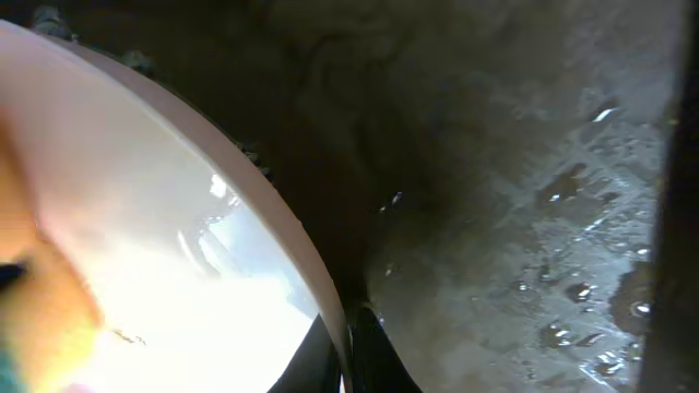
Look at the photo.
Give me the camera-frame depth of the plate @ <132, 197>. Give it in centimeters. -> 11.1 cm.
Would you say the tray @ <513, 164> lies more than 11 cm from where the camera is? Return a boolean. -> False
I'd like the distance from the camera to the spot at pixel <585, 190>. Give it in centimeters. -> 6.9 cm.
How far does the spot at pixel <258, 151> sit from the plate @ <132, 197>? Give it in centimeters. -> 5.1 cm.
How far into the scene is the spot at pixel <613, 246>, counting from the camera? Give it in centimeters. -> 7.1 cm.
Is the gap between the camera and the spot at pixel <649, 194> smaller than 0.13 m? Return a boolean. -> True
